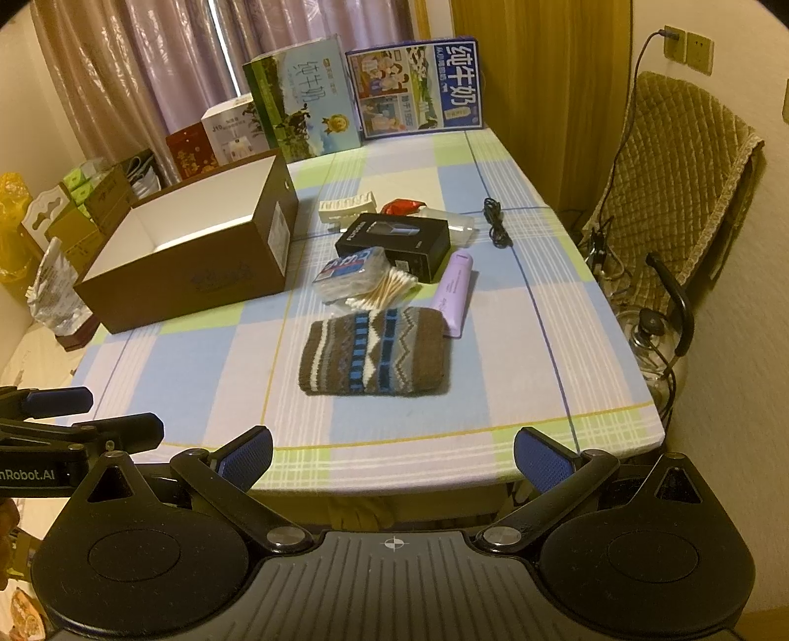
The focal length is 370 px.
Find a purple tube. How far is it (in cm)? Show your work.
Pixel: (453, 288)
Edges: (437, 290), (466, 295)
Apparent span = √((466 - 437)² + (295 - 290)²) = 29 px
Actual span ≈ 3.4 cm
Depth = focal length · actual span / apparent span = 370 · 3.4 / 29 = 43.4 cm
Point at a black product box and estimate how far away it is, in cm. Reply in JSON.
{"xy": [414, 243], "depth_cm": 43.2}
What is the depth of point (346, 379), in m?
0.355
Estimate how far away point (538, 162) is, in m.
0.901
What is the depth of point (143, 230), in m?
0.590
